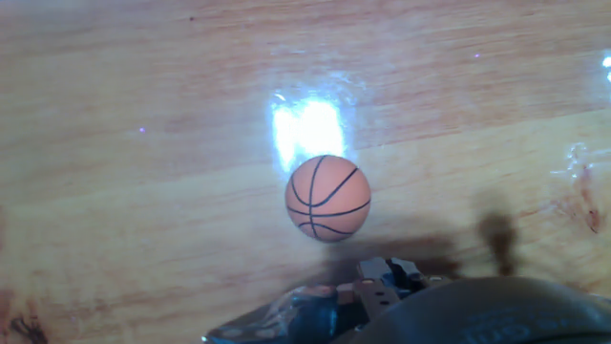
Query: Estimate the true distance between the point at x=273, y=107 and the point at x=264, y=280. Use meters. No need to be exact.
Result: 0.13
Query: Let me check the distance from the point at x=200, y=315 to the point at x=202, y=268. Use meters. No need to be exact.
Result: 0.04
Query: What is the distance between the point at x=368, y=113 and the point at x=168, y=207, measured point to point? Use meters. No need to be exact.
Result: 0.17
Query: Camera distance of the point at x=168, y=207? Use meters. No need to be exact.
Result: 0.34
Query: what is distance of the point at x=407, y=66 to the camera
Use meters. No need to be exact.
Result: 0.34
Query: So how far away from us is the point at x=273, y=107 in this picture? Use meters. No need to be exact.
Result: 0.34
